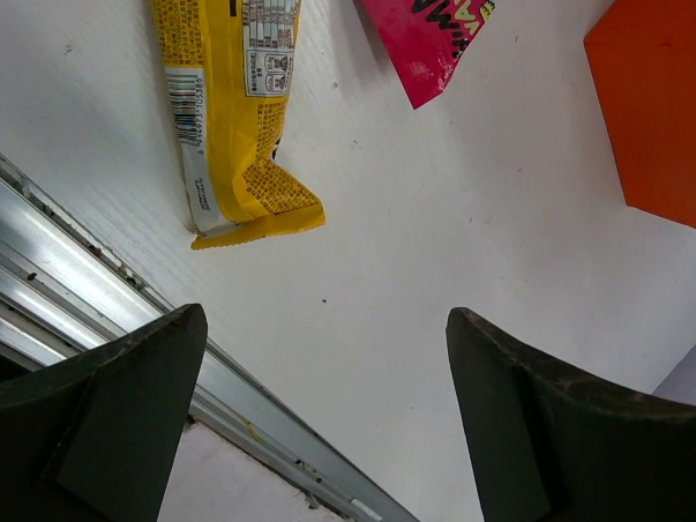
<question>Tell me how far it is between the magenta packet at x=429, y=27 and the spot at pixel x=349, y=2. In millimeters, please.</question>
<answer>41</answer>
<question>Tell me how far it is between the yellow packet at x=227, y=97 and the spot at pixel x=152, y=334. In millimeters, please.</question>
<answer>109</answer>
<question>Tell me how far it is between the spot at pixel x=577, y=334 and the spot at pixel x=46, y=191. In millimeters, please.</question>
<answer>532</answer>
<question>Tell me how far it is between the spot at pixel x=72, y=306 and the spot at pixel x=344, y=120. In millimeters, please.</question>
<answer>168</answer>
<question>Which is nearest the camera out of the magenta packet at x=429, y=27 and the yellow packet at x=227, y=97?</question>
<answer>yellow packet</answer>
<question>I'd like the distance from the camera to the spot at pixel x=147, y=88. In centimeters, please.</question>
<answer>18.9</answer>
